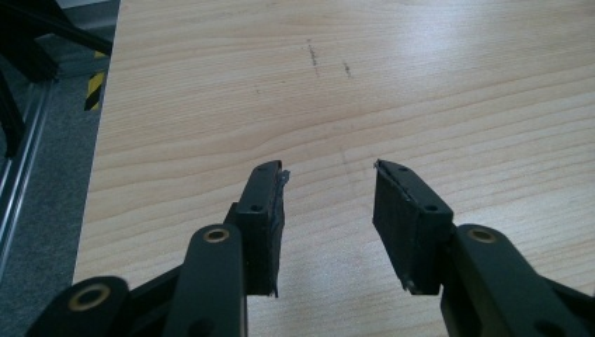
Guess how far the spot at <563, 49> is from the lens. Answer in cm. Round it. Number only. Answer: 21
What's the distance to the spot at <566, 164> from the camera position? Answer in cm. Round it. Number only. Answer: 16
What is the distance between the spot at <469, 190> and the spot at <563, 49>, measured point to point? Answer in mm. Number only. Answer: 138
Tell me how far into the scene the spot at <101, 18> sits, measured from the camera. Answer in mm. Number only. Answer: 1247
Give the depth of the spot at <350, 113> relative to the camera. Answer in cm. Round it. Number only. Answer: 19
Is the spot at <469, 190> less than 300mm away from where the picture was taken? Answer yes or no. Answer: yes
